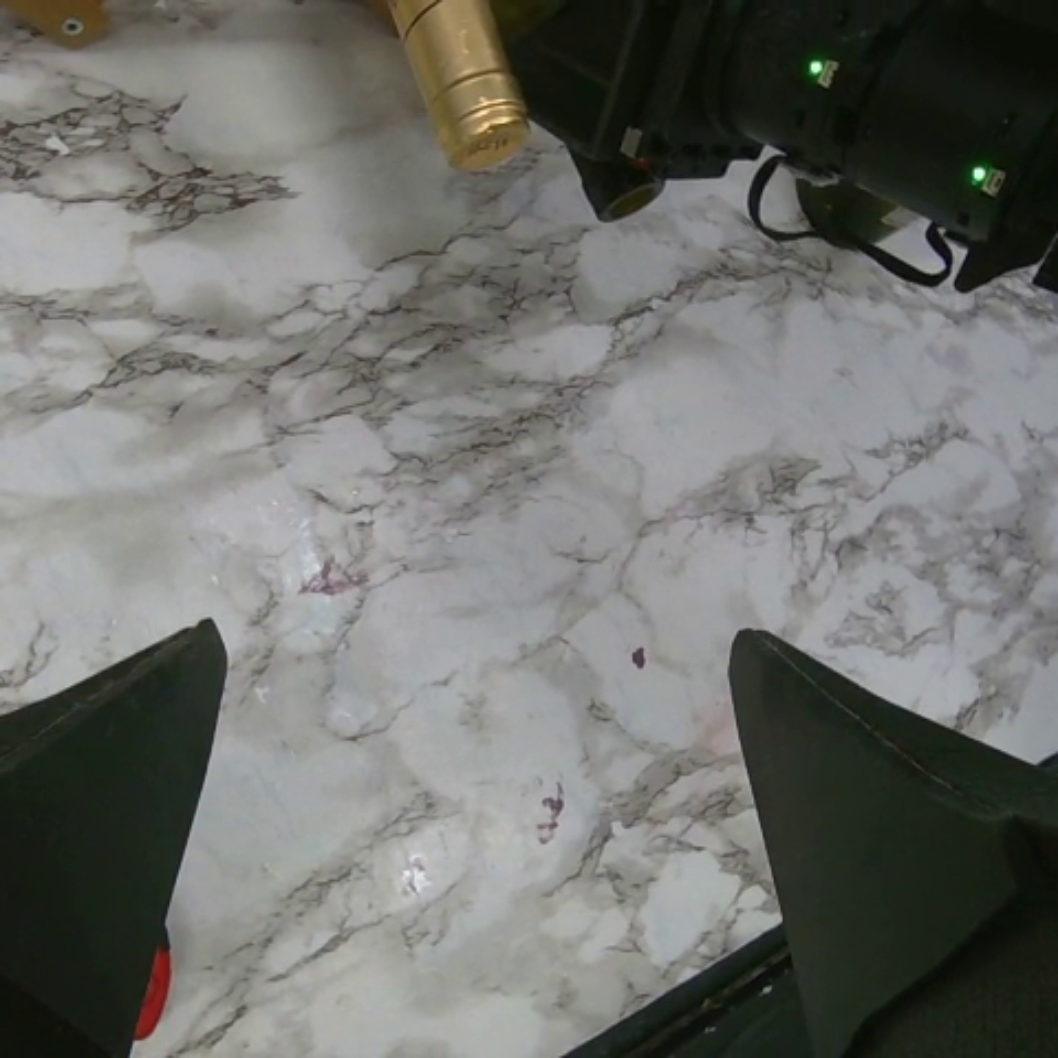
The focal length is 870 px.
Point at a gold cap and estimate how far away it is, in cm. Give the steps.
Position in the image: (457, 91)
Edges: (419, 91), (505, 58)
Size in the image = sqrt((505 - 419)^2 + (91 - 58)^2) = 92 px
Real size: about 2.7 cm
Distance = focal length * real size / size in the image = 870 * 2.7 / 92 = 25.5 cm
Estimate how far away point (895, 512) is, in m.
0.51
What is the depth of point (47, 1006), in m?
0.09
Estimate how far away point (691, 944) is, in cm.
38.1
